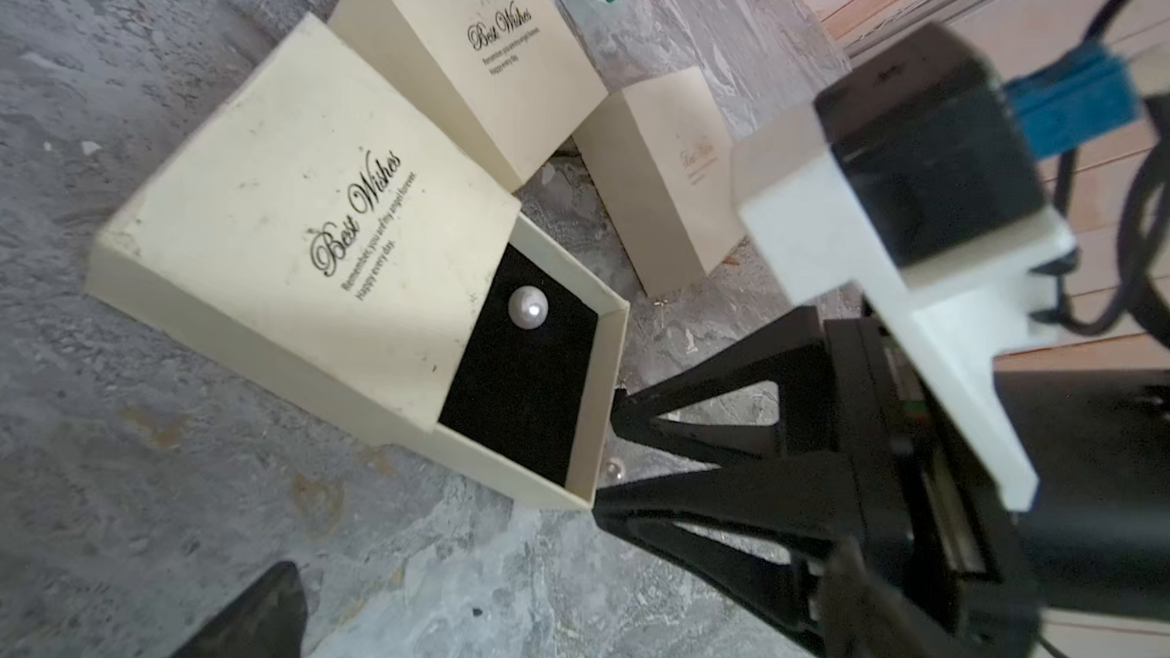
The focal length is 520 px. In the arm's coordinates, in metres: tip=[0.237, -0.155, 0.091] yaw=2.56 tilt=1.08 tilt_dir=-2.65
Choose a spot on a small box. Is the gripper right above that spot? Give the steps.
Small box: at (448, 13)
Going straight down, the gripper lands at: (379, 559)
Error right in the picture ≈ -0.016 m, ignoring height (the point only appears right of the landing spot because of the viewpoint)
Error up in the picture ≈ 0.154 m
Picture right, in the arm's axes = (cos(yaw), sin(yaw)) = (cos(2.56), sin(2.56)) = (-0.836, 0.549)
Picture up, in the arm's axes = (-sin(yaw), cos(yaw)) = (-0.549, -0.836)
Move = error right · picture right + error up · picture up = -0.016 · (-0.836, 0.549) + 0.154 · (-0.549, -0.836) = (-0.071, -0.138) m
Target = tip + move = (0.237, -0.155) + (-0.071, -0.138) = (0.166, -0.293) m
Distance to move = √((-0.071)² + (-0.138)²) = 0.155 m
Lined up (within 0.02 m)? 0.155 ≥ 0.02, so no
